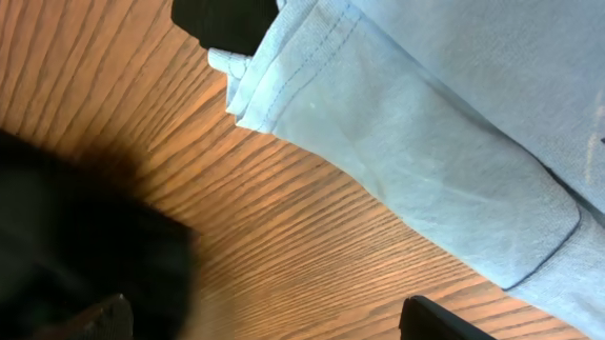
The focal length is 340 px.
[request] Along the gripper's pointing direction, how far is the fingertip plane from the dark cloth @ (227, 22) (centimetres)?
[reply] about 7.1cm
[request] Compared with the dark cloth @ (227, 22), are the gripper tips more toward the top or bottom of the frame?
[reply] bottom
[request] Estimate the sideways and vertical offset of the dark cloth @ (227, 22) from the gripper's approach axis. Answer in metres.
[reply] left by 0.014m / up by 0.075m
